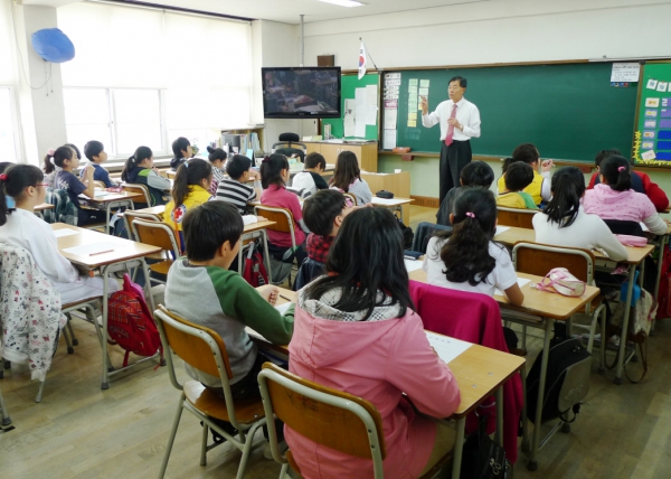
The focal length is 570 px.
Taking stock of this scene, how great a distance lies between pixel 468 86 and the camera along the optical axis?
7648 mm

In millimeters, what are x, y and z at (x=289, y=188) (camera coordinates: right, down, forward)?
(-434, -476, 5332)

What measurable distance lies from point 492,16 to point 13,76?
19.1ft

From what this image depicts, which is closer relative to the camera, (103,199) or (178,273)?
(178,273)

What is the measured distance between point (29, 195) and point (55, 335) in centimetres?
79

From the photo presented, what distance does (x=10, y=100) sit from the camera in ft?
21.8

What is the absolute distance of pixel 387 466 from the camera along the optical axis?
149 centimetres

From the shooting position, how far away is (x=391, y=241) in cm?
147

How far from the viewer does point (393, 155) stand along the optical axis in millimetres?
8758

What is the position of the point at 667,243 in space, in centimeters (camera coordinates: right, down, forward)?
(213, 3, 367)

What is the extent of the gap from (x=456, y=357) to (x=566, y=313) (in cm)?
64

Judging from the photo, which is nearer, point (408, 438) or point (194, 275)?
point (408, 438)

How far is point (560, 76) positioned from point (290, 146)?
367cm

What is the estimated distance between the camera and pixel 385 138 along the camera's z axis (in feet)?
28.7

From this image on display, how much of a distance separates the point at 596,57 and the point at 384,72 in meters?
2.96

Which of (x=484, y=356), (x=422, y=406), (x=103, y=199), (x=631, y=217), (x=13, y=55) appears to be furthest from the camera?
(x=13, y=55)

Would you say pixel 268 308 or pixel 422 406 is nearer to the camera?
pixel 422 406

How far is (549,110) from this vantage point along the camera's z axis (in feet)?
22.9

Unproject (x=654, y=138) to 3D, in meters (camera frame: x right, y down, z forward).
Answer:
(3.47, -1.10, 6.19)

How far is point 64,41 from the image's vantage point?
251 inches

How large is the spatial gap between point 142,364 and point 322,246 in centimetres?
137

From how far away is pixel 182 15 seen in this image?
8062mm

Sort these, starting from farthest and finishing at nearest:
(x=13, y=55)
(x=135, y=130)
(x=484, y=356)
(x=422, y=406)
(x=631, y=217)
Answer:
(x=135, y=130)
(x=13, y=55)
(x=631, y=217)
(x=484, y=356)
(x=422, y=406)
